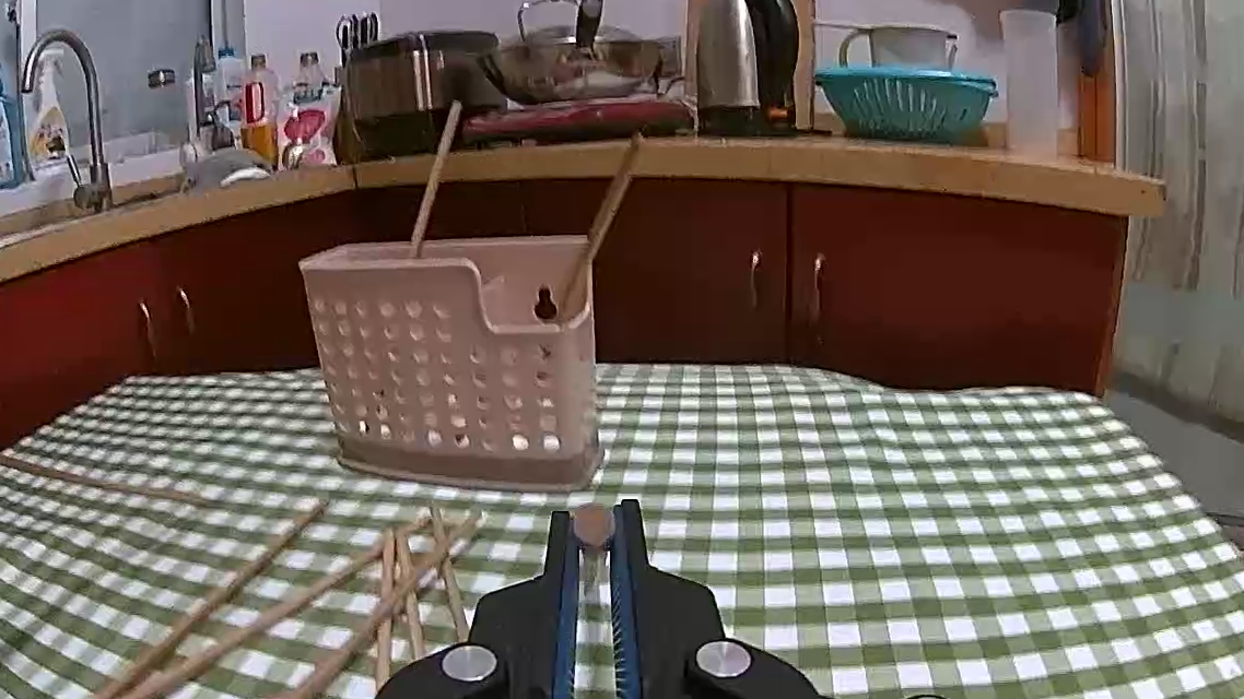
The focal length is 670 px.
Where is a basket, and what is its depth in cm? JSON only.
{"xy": [449, 380], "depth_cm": 39.7}
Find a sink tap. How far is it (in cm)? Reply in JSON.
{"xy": [91, 192], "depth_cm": 99.3}
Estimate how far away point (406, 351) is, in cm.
39.8
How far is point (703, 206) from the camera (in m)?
0.752
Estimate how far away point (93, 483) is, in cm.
42.9
